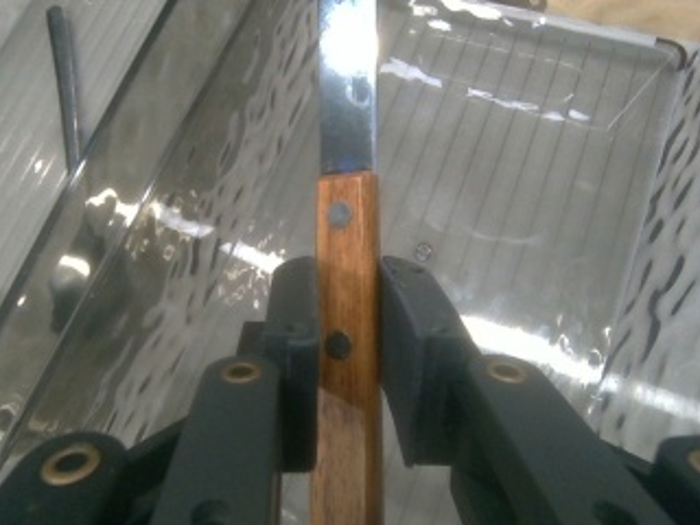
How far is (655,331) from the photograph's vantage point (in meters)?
0.157

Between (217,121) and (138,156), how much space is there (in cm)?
3.0

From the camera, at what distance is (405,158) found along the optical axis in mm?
211

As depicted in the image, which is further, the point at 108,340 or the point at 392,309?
the point at 108,340

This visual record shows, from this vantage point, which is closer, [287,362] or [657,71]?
[287,362]

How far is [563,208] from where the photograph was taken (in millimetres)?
202

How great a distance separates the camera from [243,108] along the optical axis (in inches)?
6.50

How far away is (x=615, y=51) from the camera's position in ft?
0.733

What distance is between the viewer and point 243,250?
0.200 metres

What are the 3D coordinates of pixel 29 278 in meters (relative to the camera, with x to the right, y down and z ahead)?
(-0.088, 0.004, 0.122)

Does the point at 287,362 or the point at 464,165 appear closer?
the point at 287,362

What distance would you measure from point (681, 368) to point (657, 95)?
0.136 m

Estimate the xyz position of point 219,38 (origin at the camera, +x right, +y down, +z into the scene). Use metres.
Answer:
(-0.041, -0.070, 0.144)

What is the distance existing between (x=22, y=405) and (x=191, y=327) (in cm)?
7.7

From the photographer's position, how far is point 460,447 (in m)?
0.072

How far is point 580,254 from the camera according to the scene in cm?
19.6

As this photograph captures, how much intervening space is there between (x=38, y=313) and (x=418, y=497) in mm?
139
